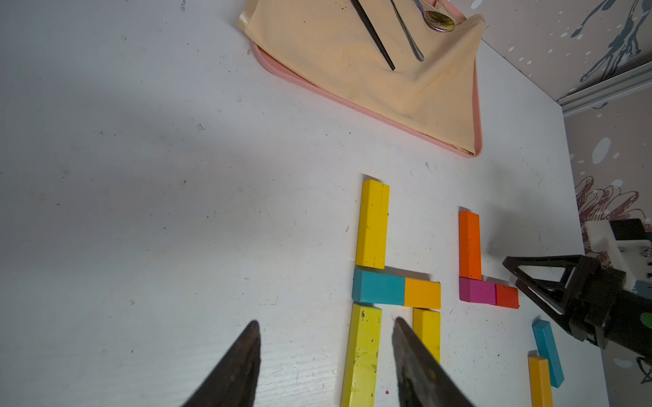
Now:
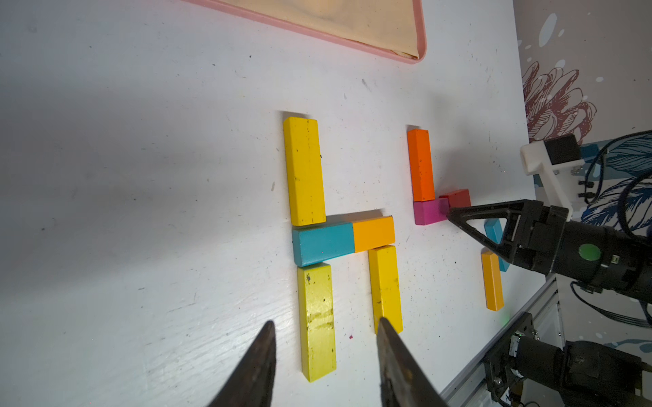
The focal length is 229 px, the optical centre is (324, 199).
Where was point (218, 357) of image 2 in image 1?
[279, 360]
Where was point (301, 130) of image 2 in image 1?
[377, 190]
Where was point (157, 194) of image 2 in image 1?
[273, 212]
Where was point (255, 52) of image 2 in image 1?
[354, 131]
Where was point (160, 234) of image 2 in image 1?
[268, 241]
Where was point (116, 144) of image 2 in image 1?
[260, 173]
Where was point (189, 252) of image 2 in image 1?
[281, 261]
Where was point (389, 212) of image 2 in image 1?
[436, 279]
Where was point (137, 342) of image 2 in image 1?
[232, 320]
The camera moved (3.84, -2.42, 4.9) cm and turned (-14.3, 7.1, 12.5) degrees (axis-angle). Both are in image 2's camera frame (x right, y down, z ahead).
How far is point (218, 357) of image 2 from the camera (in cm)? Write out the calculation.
Match in image 1: (279, 360)
Lens distortion: small, but non-square pixels can throw off triangulation
Depth by eye ≈ 17.0 cm
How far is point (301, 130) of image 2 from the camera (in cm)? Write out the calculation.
Match in image 1: (377, 190)
Lens distortion: small
Corrected for the turn = (377, 190) rotated by (14.3, -7.1, -12.5) degrees = (340, 123)
Parallax in x = 340 - 301 = 39 px
Pixels from centre = 340 - 324 = 16 px
Depth = (focal length · move right - pixels from centre · move ahead) / parallax = (229 · 3.84 - 16 · 4.9) / 39 = (879.36 - 78.4) / 39 = 800.96 / 39 = 20.5 cm
